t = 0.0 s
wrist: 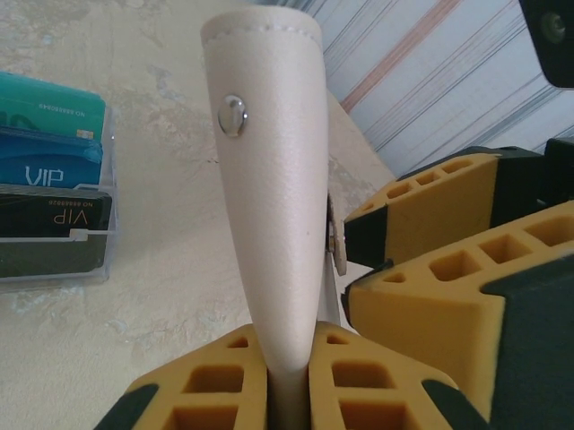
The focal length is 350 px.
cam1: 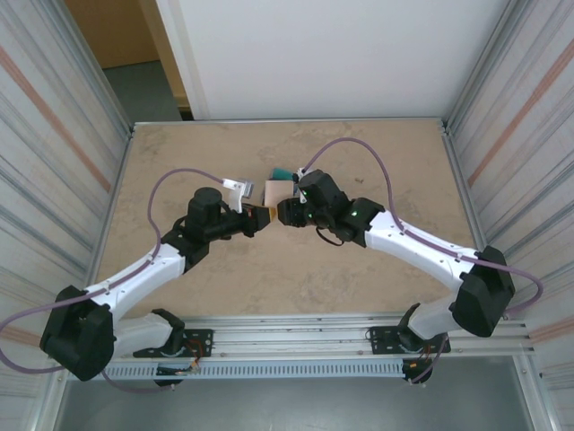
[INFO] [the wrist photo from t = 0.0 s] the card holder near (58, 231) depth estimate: 22cm
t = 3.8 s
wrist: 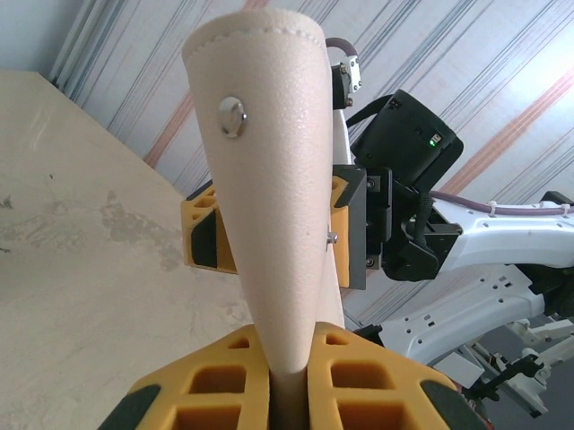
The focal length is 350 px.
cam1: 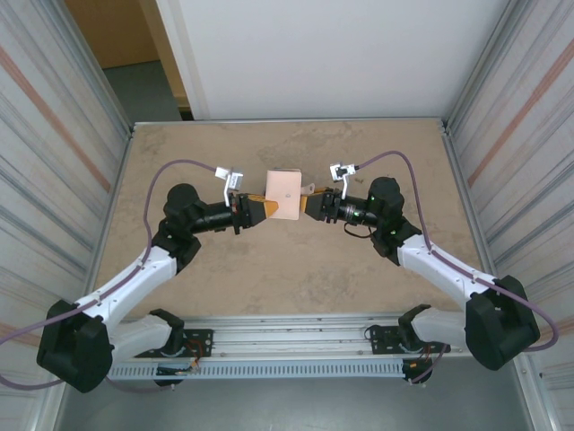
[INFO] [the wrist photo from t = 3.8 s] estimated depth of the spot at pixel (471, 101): 66cm
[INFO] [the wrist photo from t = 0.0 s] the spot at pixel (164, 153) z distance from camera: 36cm
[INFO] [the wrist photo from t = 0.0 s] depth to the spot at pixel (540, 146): 58cm
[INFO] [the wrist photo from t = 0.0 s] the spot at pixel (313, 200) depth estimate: 6cm
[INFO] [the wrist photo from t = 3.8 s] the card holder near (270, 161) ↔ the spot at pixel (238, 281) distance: 59cm
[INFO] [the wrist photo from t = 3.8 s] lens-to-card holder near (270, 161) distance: 6cm
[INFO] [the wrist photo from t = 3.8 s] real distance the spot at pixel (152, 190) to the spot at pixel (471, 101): 63cm
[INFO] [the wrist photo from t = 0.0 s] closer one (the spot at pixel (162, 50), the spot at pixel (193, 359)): The spot at pixel (193, 359)
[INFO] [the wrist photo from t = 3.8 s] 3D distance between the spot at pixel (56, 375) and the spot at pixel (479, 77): 78cm
